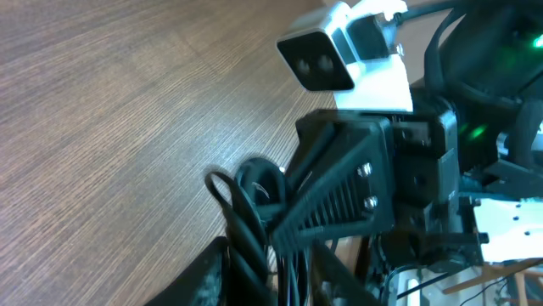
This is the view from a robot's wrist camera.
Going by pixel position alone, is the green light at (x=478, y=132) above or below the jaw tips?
Above

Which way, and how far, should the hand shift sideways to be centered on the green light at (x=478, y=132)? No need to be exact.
Right: 13 centimetres

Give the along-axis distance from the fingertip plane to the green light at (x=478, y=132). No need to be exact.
9 centimetres

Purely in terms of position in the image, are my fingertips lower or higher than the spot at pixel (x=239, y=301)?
Higher

